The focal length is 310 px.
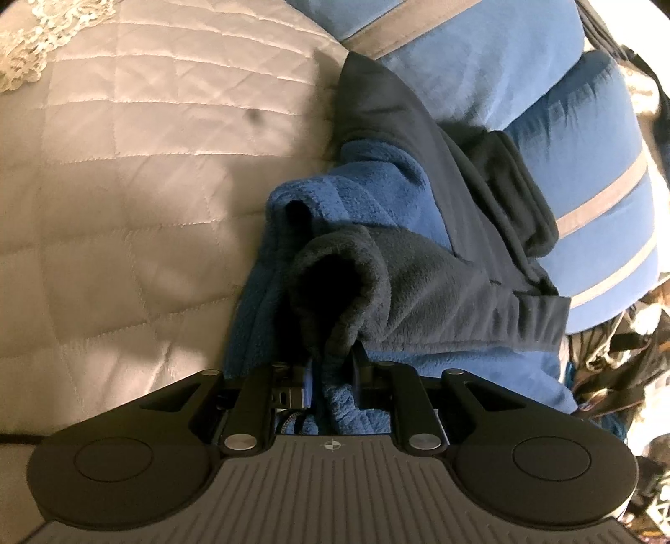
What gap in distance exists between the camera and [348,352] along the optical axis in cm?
11.1

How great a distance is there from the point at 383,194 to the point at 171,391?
0.134 meters

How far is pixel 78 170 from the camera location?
9.7 centimetres

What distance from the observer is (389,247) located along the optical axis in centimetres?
13.5

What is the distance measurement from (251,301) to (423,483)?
4.24 inches

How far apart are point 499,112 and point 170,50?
33.5 centimetres

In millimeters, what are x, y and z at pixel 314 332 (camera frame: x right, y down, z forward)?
(-7, 20, 116)

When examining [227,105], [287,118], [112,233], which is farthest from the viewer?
[287,118]

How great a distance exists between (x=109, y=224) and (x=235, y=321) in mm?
73

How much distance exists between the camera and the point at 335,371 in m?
0.110

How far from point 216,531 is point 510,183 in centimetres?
38.1

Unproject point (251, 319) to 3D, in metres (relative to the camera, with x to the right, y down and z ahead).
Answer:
(-0.035, 0.017, 0.132)

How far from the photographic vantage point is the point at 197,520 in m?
0.037

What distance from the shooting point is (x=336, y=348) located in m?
0.111

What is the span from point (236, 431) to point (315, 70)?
0.896ft

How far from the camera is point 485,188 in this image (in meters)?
0.304

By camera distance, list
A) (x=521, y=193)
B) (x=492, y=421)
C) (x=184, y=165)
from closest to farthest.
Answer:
(x=492, y=421), (x=184, y=165), (x=521, y=193)

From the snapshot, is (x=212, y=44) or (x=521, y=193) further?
(x=521, y=193)

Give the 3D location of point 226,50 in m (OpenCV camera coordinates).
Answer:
(-0.076, -0.165, 0.168)

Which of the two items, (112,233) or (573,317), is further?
(573,317)

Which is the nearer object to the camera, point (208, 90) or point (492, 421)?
point (492, 421)

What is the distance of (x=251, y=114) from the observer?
6.75 inches

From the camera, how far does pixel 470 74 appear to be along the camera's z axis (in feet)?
0.815
